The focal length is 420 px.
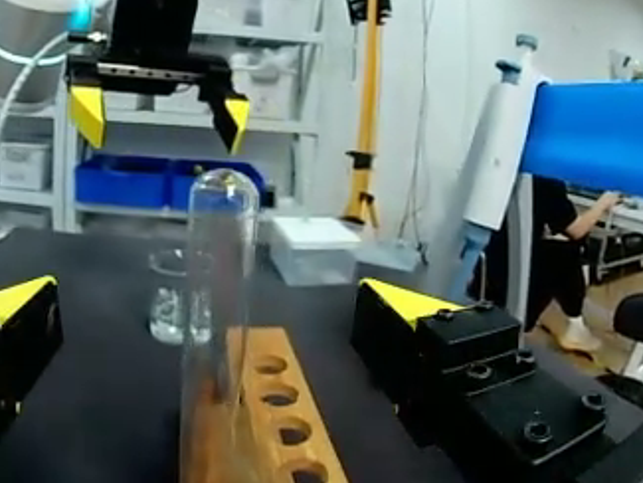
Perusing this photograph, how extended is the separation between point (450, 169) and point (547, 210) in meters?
1.36

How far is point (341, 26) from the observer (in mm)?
2232

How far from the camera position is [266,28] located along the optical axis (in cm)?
168.5

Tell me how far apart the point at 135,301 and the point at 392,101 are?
2.32 metres

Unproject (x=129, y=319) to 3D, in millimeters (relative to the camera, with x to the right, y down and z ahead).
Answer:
(-199, 93, 415)

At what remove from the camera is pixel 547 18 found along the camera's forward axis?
2767mm

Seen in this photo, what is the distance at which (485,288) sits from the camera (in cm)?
158.8

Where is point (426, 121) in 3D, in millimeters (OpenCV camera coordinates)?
(706, -731, 2594)

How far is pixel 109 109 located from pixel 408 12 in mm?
1918

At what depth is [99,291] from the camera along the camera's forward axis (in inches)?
18.11

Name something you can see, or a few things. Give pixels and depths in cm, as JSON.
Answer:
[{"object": "tube", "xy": [220, 268], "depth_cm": 12.2}]

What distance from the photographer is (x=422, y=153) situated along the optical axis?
8.675 ft

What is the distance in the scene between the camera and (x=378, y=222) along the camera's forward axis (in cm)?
267.7

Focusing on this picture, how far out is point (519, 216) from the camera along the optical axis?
14.12 inches

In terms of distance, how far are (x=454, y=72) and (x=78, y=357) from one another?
279.7 cm

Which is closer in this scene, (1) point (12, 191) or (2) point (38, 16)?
(2) point (38, 16)

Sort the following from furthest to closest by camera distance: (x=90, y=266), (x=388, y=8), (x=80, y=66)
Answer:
(x=388, y=8), (x=90, y=266), (x=80, y=66)

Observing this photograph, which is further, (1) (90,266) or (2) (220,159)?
(2) (220,159)
